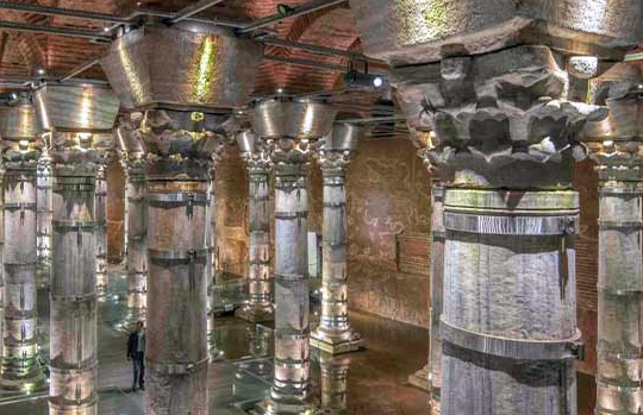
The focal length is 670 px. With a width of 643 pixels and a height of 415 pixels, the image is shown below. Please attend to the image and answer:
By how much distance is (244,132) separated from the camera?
47.9 feet

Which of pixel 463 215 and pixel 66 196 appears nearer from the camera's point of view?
pixel 463 215

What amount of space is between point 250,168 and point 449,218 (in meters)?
14.4

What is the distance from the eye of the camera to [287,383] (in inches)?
428

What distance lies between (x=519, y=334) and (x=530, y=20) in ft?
3.97

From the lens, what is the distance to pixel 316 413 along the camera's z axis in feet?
34.6

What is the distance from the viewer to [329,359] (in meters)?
14.5

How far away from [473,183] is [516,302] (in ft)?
1.71

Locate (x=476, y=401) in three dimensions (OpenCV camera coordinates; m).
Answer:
(0.64, 0.82, 2.83)

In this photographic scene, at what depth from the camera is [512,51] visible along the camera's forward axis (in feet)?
8.95

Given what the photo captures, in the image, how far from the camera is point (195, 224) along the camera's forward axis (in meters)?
5.49

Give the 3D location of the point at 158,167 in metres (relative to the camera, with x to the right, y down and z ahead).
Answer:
(-1.36, -0.33, 5.40)

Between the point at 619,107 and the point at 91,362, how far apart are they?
7.79 metres

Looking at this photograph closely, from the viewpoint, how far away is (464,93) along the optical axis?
9.39 feet

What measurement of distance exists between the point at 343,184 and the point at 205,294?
9.33 metres

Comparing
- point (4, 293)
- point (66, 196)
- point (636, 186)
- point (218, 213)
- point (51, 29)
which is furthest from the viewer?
point (218, 213)

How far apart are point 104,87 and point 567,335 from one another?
6363mm

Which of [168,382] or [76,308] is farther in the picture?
[76,308]

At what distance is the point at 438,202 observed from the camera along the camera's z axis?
9.17 metres

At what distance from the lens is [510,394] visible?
2767 mm

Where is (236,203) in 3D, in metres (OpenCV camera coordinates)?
(-3.10, -0.08, 23.42)

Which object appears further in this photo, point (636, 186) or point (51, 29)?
point (636, 186)

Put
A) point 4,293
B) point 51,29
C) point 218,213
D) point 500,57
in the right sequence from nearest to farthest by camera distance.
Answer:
point 500,57 < point 51,29 < point 4,293 < point 218,213
